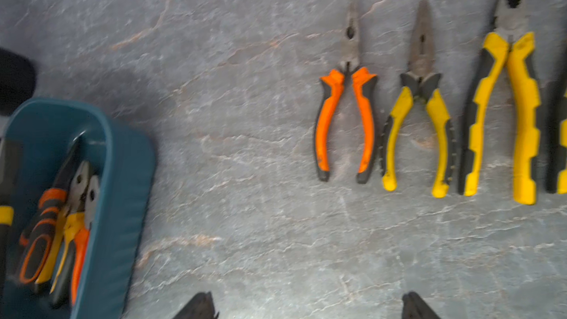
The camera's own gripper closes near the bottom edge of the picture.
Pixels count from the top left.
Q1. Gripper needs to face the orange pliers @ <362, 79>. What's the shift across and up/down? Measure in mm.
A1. Right: 51 millimetres, then up: 42 millimetres.

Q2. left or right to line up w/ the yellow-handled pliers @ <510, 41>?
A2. Right.

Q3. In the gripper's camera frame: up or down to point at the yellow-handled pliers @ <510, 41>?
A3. Up.

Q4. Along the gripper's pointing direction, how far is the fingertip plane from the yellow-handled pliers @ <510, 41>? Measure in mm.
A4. About 168 millimetres.

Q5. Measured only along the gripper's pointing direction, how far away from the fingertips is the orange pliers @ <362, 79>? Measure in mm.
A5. About 178 millimetres.

